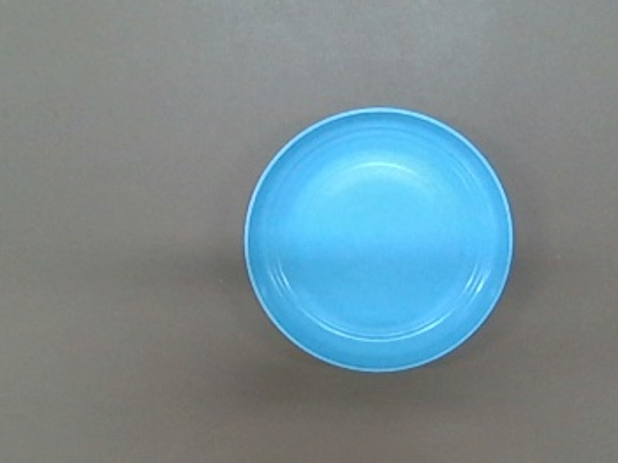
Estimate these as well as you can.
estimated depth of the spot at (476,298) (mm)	508
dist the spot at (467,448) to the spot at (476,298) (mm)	133
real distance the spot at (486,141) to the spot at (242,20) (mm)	198
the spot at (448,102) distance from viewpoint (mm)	506
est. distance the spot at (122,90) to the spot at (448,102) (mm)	240
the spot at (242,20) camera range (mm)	507
